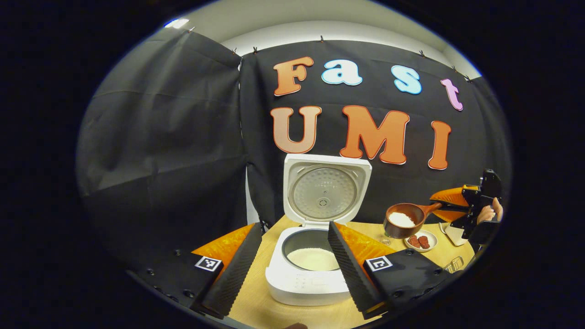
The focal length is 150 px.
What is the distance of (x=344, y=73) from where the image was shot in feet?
2.033

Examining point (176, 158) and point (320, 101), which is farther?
point (320, 101)

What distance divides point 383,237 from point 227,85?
52.87 inches

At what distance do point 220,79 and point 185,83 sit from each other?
0.302 metres

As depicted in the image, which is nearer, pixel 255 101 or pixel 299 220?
pixel 299 220

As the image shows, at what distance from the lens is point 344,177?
0.373m

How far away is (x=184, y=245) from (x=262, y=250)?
45.8 cm

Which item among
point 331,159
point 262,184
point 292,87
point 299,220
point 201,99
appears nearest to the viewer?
point 331,159

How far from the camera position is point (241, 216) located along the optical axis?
101.4 cm

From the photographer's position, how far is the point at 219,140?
2.535 feet

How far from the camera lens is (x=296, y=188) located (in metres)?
0.409

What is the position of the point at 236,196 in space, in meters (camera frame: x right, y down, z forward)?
(-0.395, 0.229, 0.936)

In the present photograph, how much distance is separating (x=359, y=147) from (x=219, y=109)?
0.834 meters

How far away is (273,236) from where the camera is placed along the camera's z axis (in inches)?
23.50

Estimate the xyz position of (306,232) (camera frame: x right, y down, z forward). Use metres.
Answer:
(0.042, 0.239, 0.424)

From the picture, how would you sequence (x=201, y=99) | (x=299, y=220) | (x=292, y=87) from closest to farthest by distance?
(x=299, y=220)
(x=201, y=99)
(x=292, y=87)

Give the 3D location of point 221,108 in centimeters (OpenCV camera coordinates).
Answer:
(-44.7, -41.7, 76.2)

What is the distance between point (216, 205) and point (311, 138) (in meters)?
0.709

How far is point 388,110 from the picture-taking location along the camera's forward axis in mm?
556

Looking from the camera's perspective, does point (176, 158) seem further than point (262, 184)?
No

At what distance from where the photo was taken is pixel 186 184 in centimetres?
55.5

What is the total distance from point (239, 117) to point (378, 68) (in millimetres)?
977

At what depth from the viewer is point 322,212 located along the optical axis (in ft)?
1.429
